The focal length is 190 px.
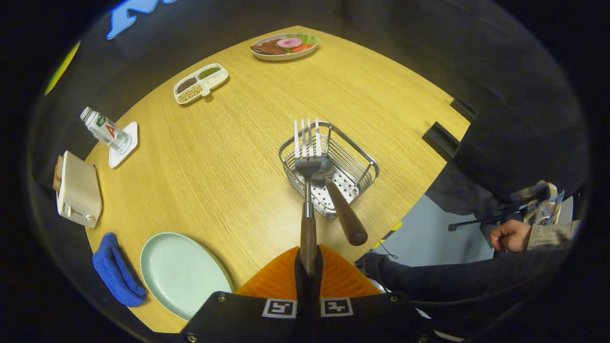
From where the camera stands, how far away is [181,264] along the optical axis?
215mm

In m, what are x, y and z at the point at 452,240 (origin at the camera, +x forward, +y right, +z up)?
(0.805, 0.863, -0.462)

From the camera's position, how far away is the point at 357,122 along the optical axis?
1.023 ft

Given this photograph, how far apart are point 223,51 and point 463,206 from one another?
152.3cm

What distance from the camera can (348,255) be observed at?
0.22 metres

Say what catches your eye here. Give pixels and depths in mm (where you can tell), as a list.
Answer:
- blue cloth [117, 272]
- divided dish [201, 83]: 410 mm
- spoon [341, 204]
- pale green plate [181, 272]: 209 mm
- bottle [104, 128]
- toaster [78, 190]

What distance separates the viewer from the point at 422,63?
1.238ft

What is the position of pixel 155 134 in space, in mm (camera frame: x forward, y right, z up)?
(354, -365, 104)

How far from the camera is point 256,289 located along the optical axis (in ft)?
0.26

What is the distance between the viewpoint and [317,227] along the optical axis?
240 millimetres

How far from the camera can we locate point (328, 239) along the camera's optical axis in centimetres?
23.0

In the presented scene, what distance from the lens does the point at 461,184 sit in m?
0.92

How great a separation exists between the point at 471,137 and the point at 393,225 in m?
0.91

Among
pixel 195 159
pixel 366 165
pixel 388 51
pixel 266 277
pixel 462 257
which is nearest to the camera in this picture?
pixel 266 277

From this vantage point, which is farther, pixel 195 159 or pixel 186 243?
pixel 195 159

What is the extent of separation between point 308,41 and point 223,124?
41.2cm

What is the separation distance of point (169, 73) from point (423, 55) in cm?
81.6

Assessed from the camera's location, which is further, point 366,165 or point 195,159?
point 195,159
